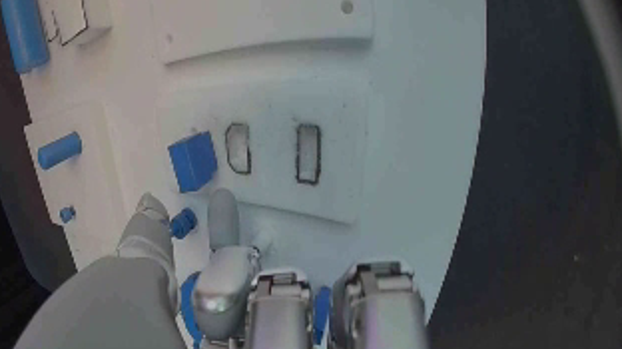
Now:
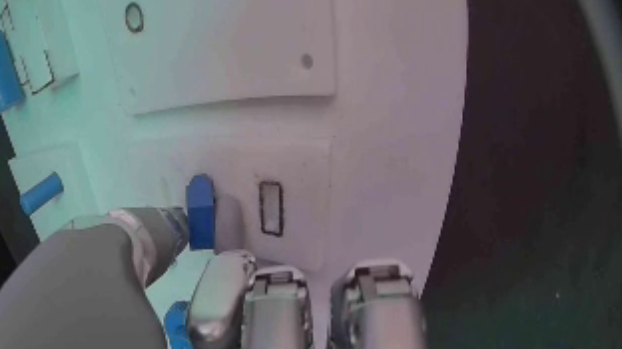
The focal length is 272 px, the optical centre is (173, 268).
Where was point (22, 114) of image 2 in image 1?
[45, 76]
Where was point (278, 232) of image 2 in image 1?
[313, 180]
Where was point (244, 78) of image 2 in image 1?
[286, 21]
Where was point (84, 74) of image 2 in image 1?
[118, 27]
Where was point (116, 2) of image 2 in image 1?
out of view
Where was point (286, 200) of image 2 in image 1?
[323, 144]
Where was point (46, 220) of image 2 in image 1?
[59, 185]
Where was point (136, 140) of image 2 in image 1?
[167, 92]
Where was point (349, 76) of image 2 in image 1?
[385, 26]
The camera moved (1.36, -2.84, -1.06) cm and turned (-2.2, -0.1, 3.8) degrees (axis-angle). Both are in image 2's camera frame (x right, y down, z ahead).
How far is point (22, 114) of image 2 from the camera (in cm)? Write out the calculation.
Match in image 1: (45, 76)
Lens distortion: too large to triangulate
Estimated depth: about 22.8 cm
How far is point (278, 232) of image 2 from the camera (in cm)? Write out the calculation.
Match in image 1: (313, 180)
Lens distortion: too large to triangulate
Estimated depth: about 12.6 cm
